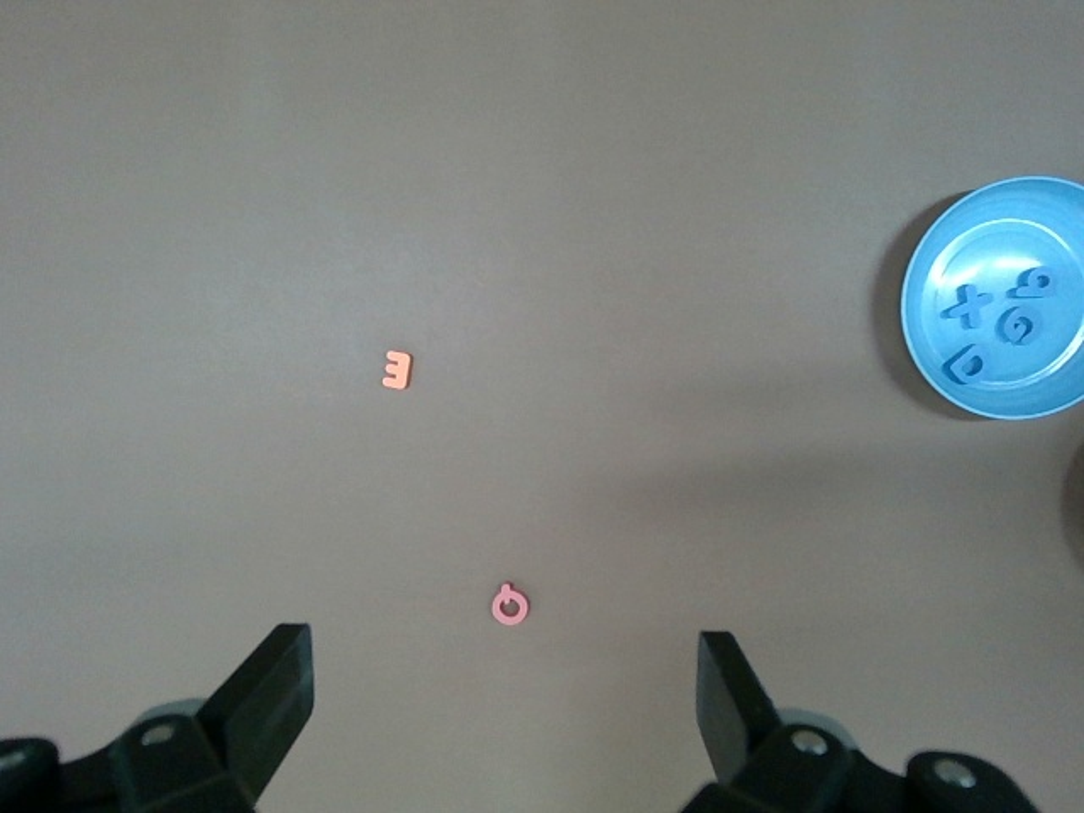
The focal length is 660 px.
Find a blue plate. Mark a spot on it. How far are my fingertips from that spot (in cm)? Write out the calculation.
Where the fingertips would meet: pixel (506, 661), depth ≈ 16.4 cm
Blue plate: pixel (951, 254), depth ≈ 55.0 cm
Ahead = object depth - fingertip depth = 55.0 - 16.4 = 38.6 cm
Right of the fingertips ≈ 35.2 cm
Down from the fingertips ≈ -19.7 cm
Distance = √(ahead² + right² + down²) = √(38.6² + 35.2² + (-19.7)²) = 55.8 cm
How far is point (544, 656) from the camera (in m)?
0.61
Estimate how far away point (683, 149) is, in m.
0.55
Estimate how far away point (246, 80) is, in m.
0.56
